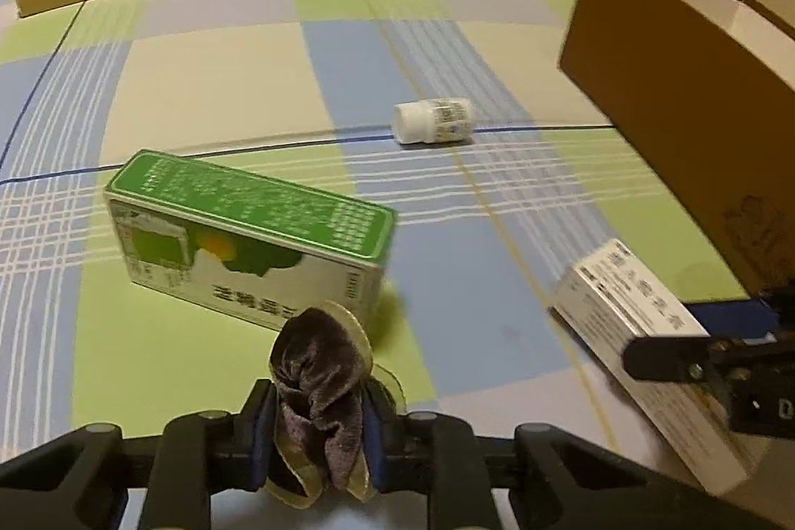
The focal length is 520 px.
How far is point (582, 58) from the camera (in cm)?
36.2
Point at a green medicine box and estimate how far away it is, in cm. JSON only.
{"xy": [252, 234], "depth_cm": 18.2}
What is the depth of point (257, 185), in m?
0.196
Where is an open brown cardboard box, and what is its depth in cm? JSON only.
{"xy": [718, 116], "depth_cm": 24.2}
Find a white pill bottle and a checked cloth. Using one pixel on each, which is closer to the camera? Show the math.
White pill bottle: pixel (432, 122), depth ~ 29.8 cm
Checked cloth: pixel (210, 74), depth ~ 35.4 cm
Depths: 29.8 < 35.4
Closer to the camera: white pill bottle
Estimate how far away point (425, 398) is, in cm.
20.1
